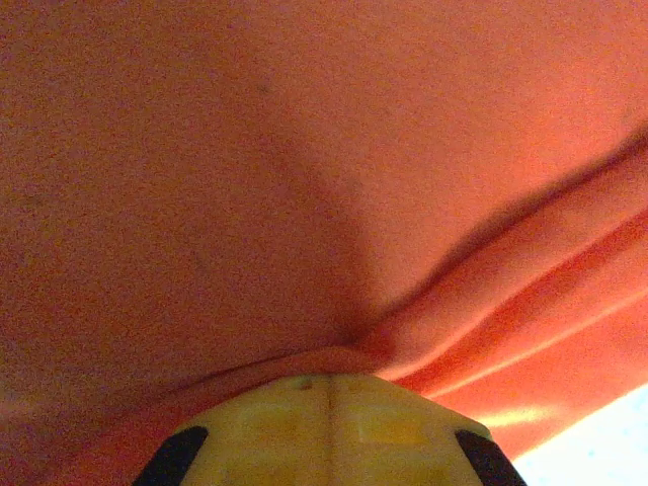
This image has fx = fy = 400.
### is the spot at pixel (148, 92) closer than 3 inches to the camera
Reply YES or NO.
YES

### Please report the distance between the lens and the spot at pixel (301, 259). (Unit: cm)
8.0 centimetres

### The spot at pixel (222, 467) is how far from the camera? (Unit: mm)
56 millimetres

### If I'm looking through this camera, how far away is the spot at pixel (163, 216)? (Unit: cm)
6.8 centimetres

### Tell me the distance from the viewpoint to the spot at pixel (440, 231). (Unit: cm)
8.7 centimetres

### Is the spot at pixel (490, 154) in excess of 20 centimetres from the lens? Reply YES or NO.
NO

